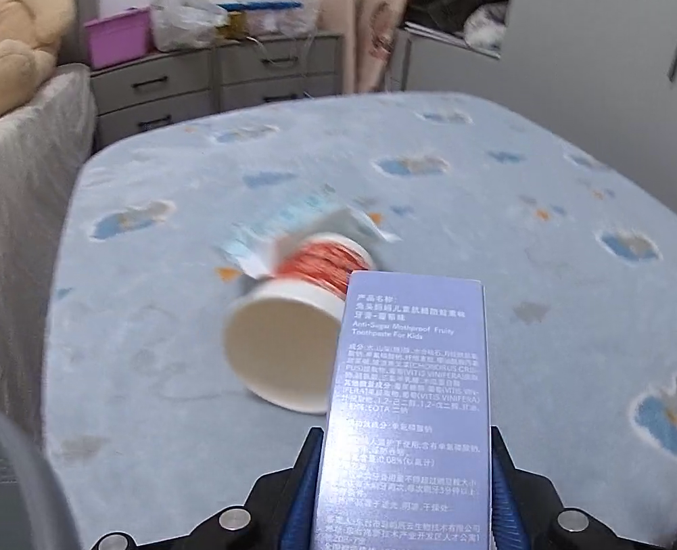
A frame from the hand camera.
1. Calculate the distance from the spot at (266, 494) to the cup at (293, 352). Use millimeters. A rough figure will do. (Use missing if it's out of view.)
107 millimeters
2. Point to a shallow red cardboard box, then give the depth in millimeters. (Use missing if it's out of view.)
missing
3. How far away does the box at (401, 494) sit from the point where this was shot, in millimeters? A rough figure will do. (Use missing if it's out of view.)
87 millimeters
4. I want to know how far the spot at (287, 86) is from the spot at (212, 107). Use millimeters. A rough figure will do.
289 millimeters
